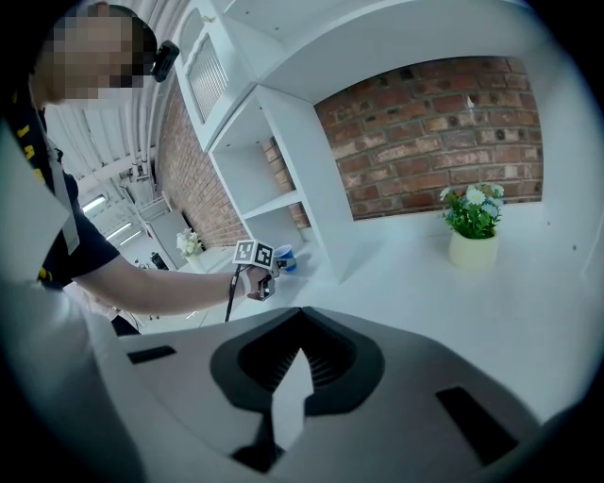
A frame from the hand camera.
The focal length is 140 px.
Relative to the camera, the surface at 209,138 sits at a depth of 31.9cm.
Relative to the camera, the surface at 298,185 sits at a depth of 27.8cm.
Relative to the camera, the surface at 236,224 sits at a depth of 112.7cm.
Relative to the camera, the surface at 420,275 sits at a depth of 28.0cm.
